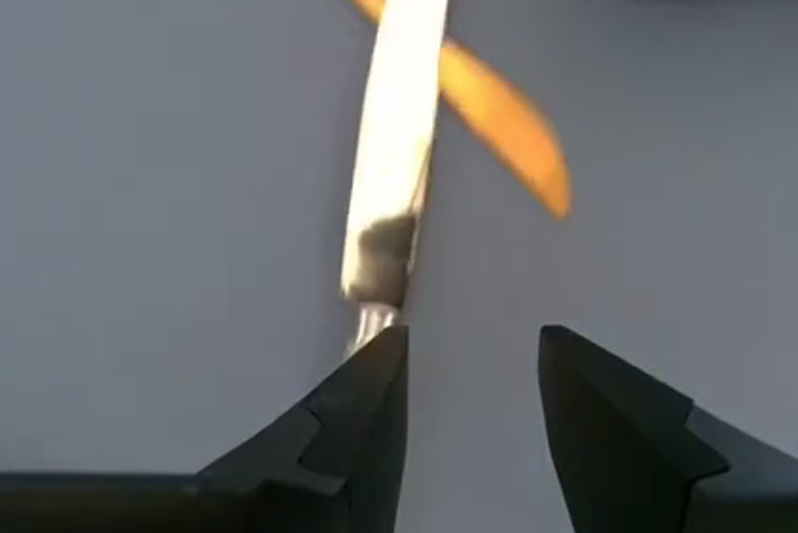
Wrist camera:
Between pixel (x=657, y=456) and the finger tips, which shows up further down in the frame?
Pixel (x=657, y=456)
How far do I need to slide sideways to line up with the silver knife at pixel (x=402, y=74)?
14 mm to the left
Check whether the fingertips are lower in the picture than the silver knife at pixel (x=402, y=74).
Yes
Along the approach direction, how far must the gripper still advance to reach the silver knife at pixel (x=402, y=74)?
About 79 mm
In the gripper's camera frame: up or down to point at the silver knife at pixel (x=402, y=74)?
Up
